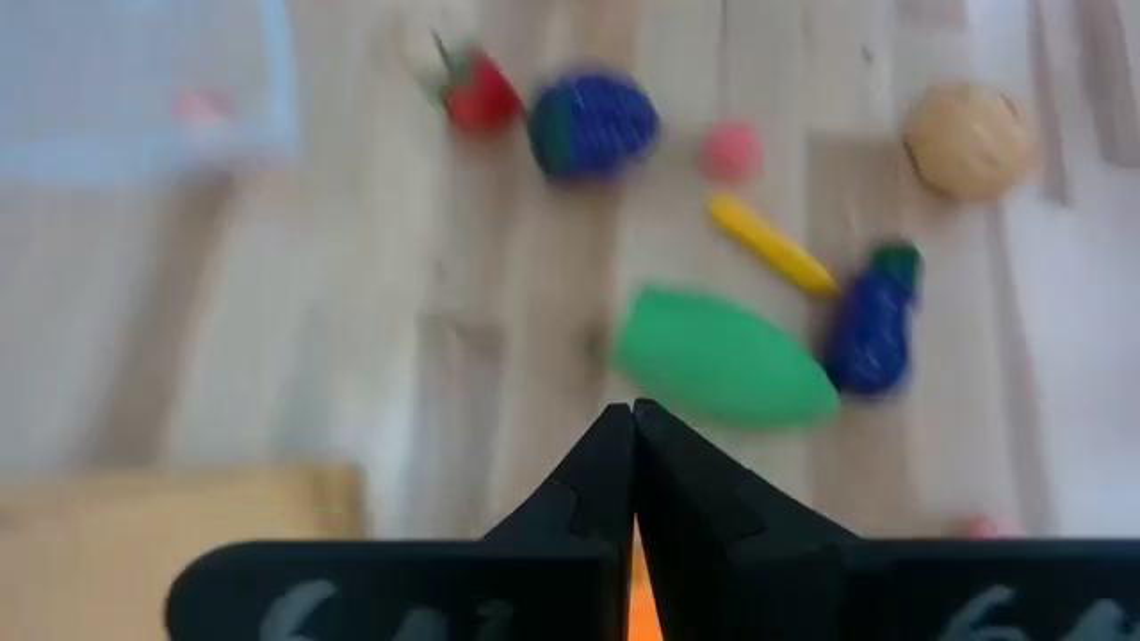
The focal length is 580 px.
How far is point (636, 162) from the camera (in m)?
0.275
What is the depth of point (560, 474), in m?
0.075
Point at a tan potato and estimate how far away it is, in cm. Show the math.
Position in the image: (971, 141)
Edge pixels: (924, 96), (1012, 185)
Span in pixels = √((1012 - 924)² + (185 - 96)²) = 125 px
Physical span ≈ 5.7 cm
Distance from the camera = focal length · physical span / span in pixels = 580 · 5.7 / 125 = 26.4 cm
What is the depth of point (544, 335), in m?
0.250
